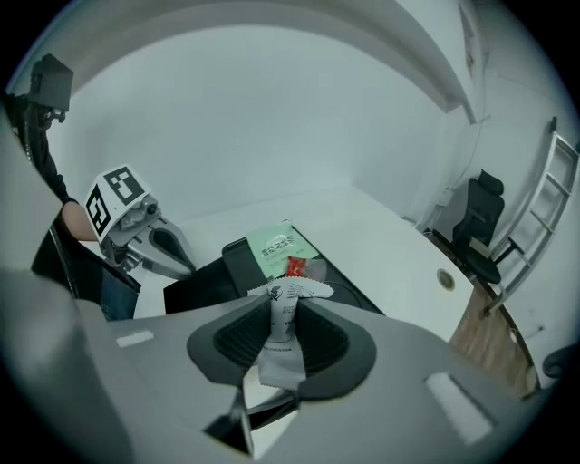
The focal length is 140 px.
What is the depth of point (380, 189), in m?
0.703
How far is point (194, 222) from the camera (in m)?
0.410
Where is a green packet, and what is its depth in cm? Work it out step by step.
Location: (273, 244)
Endpoints: (255, 259), (299, 234)
Size in the image = sqrt((299 - 255)^2 + (259 - 234)^2) = 51 px
Physical size ≈ 8.6 cm
Depth = focal length * physical size / size in the image = 140 * 8.6 / 51 = 23.6 cm
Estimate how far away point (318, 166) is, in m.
0.486
